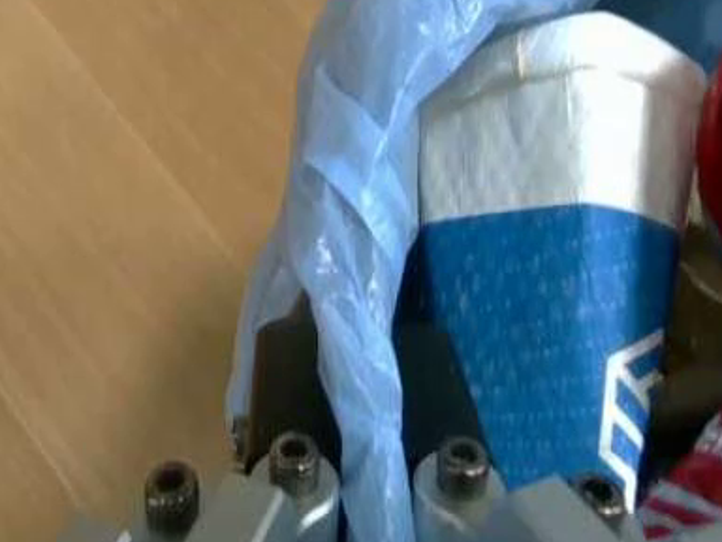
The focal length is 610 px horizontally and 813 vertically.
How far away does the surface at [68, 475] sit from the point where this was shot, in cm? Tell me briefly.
Roughly 31.7cm.
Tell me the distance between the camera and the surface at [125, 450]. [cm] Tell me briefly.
Its depth is about 32.7cm.
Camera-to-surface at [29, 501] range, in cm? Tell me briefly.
Estimated at 30.8cm.
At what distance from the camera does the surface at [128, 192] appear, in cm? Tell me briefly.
The depth is 37.6cm.
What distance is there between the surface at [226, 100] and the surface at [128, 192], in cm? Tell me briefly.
Around 8.3cm.
